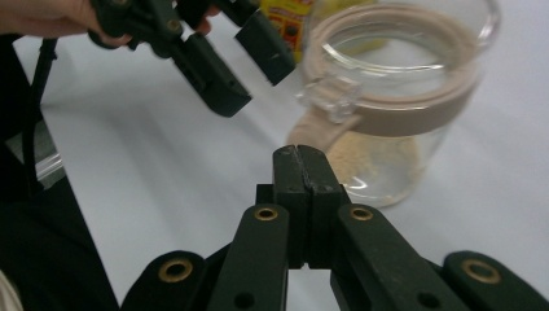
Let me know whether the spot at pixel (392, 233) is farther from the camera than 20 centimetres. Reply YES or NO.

NO

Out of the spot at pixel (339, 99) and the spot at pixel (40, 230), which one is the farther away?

the spot at pixel (40, 230)

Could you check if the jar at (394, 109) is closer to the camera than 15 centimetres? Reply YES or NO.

YES

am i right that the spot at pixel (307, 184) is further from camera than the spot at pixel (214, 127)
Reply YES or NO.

NO

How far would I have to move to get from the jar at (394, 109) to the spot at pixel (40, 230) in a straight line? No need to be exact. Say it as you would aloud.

thirty-one centimetres

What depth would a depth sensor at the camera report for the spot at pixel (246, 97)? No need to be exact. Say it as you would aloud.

fourteen centimetres

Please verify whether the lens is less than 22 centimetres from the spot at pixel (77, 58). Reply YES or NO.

NO

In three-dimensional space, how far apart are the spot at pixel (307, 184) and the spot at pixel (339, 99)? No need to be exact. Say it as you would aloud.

four centimetres

